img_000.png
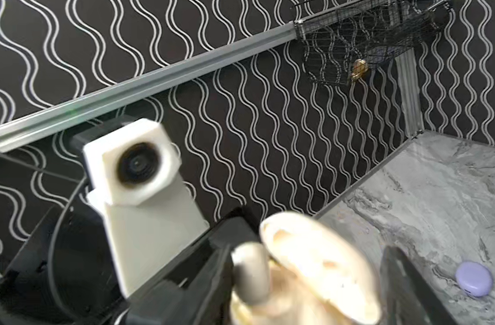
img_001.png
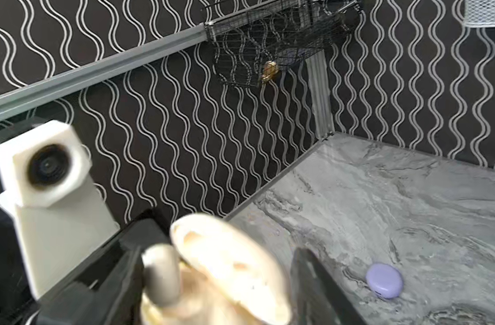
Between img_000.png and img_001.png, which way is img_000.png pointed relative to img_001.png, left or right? left
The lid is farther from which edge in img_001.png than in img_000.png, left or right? right
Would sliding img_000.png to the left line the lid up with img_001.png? yes
